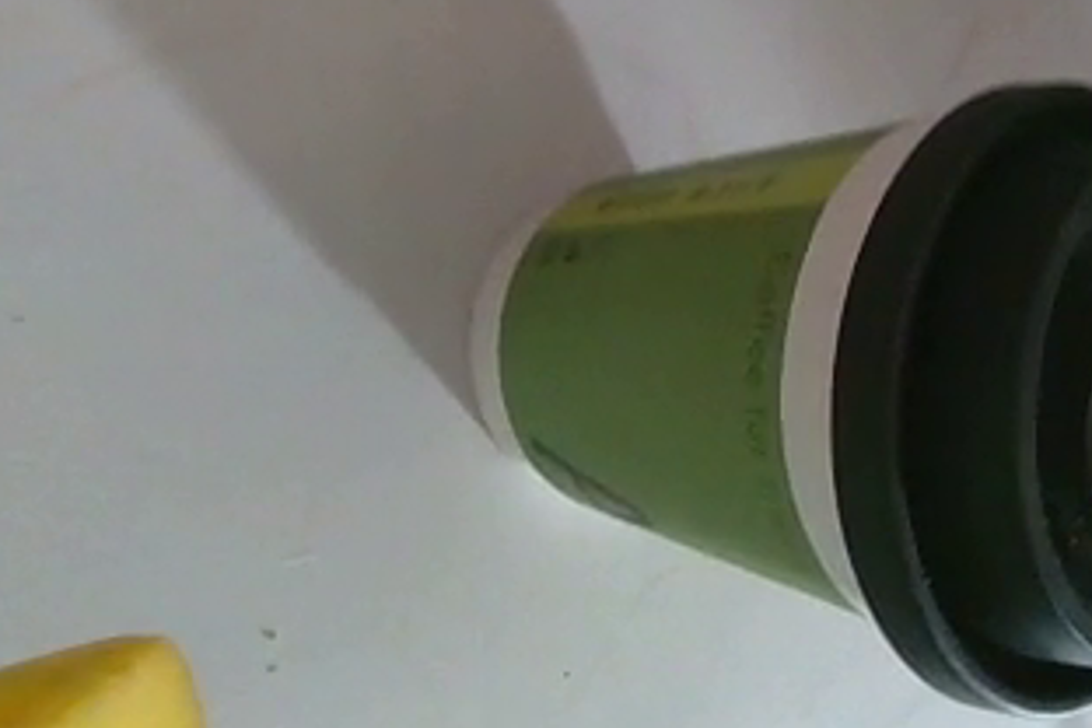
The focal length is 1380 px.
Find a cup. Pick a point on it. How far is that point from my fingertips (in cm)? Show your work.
Where the fingertips would meet: pixel (777, 706), depth ≈ 9.4 cm
Cup: pixel (936, 372), depth ≈ 17.4 cm
Forward = object depth − fingertip depth = 17.4 − 9.4 = 8.0 cm
Right of the fingertips ≈ 2.1 cm
Down from the fingertips ≈ -1.2 cm
Total distance = √(forward² + right² + down²) = √(8.0² + 2.1² + (-1.2)²) = 8.4 cm
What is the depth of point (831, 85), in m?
0.33
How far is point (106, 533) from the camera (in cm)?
21.5
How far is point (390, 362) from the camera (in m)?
0.25
